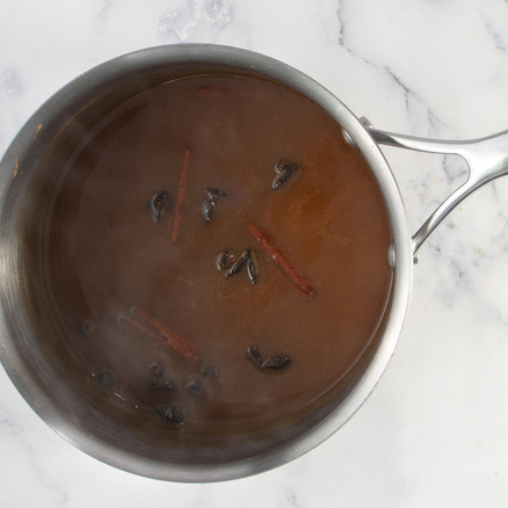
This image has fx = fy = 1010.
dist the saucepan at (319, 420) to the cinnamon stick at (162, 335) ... 0.080 metres.
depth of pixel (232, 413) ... 0.441 metres.
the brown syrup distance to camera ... 0.434 metres.
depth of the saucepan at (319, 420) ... 0.413 metres.
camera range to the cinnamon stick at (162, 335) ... 0.438 metres.
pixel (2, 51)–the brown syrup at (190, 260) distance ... 0.155 metres.
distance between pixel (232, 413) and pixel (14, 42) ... 0.212 metres.
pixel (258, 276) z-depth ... 0.429 metres.
